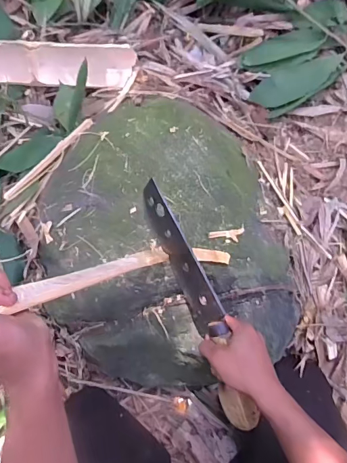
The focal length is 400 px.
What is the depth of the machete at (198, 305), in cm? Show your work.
Opposite edges: (151, 179), (251, 431)
Actual span ~ 38.7 cm
Span in pixels = sqrt((251 - 151)**2 + (431 - 179)**2) = 271 px
Depth = focal length * actual span / span in pixels = 400 * 38.7 / 271 = 57.1 cm
